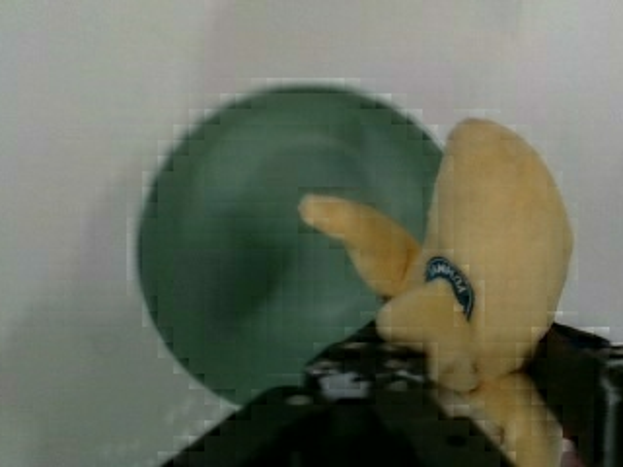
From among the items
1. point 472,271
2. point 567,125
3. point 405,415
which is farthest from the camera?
point 567,125

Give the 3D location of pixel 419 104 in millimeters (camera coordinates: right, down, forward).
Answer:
(50, -61, 278)

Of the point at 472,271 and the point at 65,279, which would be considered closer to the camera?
the point at 472,271

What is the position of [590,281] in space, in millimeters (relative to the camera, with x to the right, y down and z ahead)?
(124, 21, 261)

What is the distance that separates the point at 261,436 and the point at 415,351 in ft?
0.167

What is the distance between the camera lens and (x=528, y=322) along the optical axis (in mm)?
149

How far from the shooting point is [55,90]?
29.1cm

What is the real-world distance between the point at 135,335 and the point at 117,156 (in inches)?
3.32

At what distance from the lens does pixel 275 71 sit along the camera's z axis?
0.283 m

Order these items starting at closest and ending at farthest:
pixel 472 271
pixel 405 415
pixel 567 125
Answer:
pixel 405 415, pixel 472 271, pixel 567 125

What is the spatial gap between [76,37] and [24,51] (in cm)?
2.6

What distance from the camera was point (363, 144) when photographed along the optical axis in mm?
265

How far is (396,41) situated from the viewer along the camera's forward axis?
0.920 ft

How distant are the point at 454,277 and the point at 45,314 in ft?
0.707

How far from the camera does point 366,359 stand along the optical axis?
129mm

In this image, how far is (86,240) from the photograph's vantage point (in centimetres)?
29.0

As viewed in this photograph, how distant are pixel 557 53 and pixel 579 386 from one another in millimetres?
187

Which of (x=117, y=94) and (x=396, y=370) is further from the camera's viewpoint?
(x=117, y=94)

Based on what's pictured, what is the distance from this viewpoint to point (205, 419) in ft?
0.929

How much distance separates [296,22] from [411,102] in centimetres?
6.6

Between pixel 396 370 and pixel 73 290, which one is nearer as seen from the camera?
pixel 396 370

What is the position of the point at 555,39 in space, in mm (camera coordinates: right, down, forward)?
(113, -90, 272)

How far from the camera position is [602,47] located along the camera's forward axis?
0.884ft
